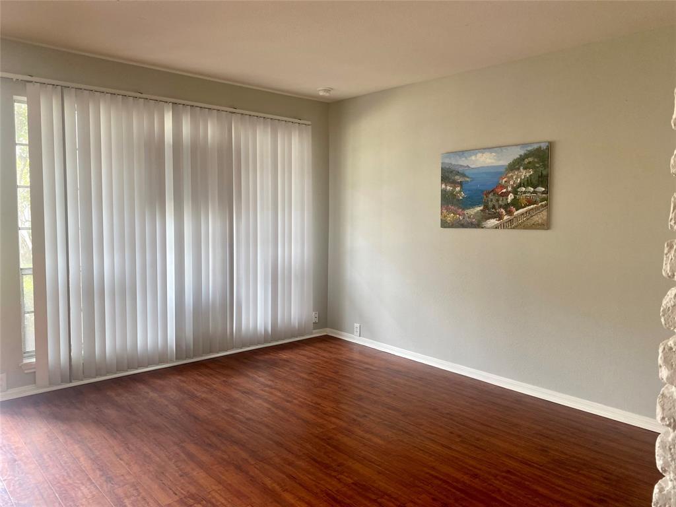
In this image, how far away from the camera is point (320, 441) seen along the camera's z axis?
312cm

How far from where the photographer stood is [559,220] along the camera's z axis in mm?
3783

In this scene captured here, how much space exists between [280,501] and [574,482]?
158cm

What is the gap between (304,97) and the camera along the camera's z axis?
5.46 metres

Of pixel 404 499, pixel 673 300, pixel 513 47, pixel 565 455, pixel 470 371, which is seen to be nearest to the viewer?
pixel 673 300

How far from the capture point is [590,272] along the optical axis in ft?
11.9

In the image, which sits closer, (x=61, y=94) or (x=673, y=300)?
(x=673, y=300)

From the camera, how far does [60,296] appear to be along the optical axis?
12.7 ft

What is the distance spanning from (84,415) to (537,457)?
3.02 meters

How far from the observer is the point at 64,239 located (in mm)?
3873

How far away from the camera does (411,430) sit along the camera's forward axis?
3303mm

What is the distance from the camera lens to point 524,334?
13.3ft

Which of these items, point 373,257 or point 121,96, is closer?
point 121,96

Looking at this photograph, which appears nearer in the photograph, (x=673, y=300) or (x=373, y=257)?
(x=673, y=300)

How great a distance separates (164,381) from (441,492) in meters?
2.56

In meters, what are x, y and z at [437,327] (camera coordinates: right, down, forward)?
(0.95, 0.71, 4.70)

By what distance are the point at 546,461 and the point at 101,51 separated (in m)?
4.33

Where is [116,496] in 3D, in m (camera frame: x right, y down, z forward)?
(-1.12, 1.23, 2.49)

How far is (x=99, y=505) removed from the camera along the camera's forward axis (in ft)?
7.92

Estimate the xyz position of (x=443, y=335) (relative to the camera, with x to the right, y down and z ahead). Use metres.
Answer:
(1.00, 0.77, 4.65)

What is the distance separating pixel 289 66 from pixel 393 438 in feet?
10.2

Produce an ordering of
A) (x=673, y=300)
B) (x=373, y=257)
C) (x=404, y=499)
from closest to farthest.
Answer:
(x=673, y=300) → (x=404, y=499) → (x=373, y=257)

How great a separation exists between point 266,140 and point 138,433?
3065 mm
